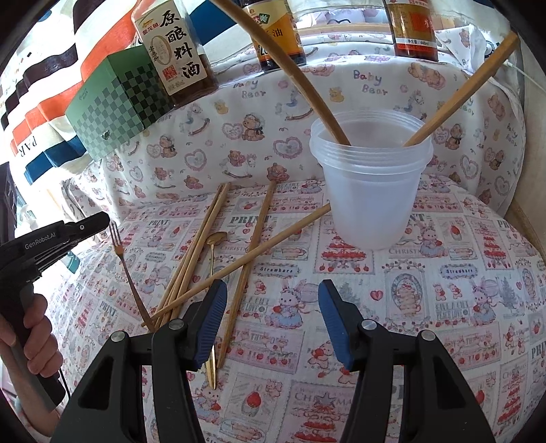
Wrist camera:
How far is it from the point at 305,194 over to the point at 384,259, in cm?
It's about 13.0 centimeters.

How far is it from the point at 129,196 over to the point at 444,220, in cm?
It's about 51.3 centimeters.

How far is it from the point at 448,256 over to the point at 201,131, in cm?
It's about 31.6 centimeters.

Does the point at 201,131 lie beyond 20 centimeters of the camera? (Y/N)
Y.

From this vantage point, how far off is the point at 444,220, in cm?
Looks like 16.8 centimeters.

How far away from the viewer does the point at 305,194 sit, in cm?
It's 25.7 centimeters away.

how far away is the point at 129,196 from the camera in this shot
Use cm.
35.1 centimeters, roughly.

